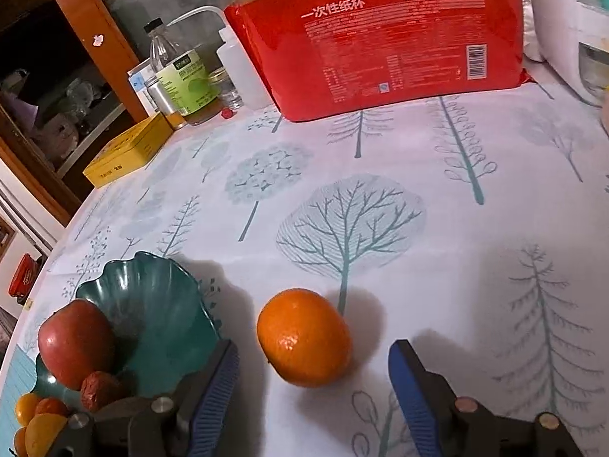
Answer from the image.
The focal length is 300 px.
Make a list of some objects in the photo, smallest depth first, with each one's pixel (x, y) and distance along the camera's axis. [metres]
1. orange fruit: [306, 340], 0.114 m
2. brown dried date: [99, 389], 0.145 m
3. red apple: [77, 341], 0.153 m
4. plastic bottle green label: [186, 80], 0.367 m
5. flat yellow box: [132, 149], 0.391 m

